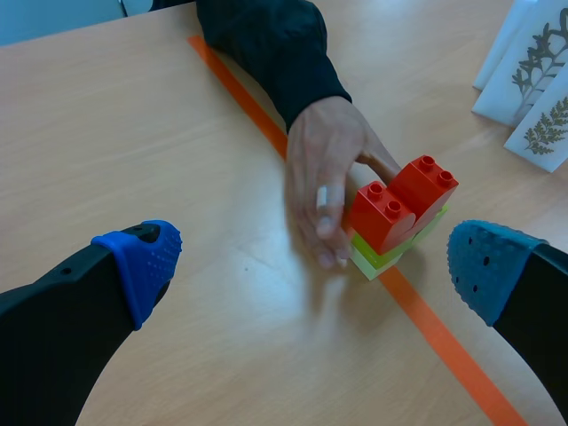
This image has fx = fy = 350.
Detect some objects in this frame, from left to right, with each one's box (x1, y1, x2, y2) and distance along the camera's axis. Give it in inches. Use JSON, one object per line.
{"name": "orange tape strip", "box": [188, 36, 528, 426], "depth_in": 9.3}
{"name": "white card with plant", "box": [505, 66, 568, 171], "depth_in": 13.3}

